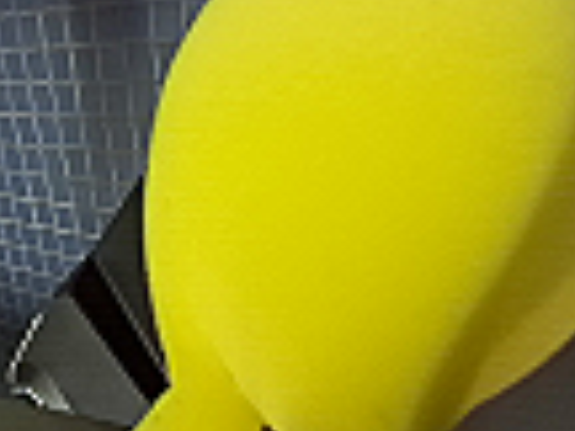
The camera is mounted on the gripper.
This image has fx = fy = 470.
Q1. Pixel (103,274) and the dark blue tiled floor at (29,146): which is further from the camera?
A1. dark blue tiled floor at (29,146)

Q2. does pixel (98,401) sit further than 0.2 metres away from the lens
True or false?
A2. True.

